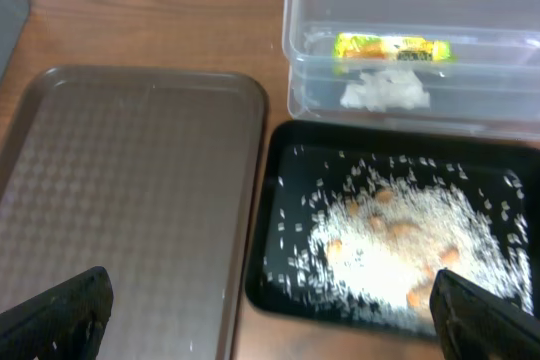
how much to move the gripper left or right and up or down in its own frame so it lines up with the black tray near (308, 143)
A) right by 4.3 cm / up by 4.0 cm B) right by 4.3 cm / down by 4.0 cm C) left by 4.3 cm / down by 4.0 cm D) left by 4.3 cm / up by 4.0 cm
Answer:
B
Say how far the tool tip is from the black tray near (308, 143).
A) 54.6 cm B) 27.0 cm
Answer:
B
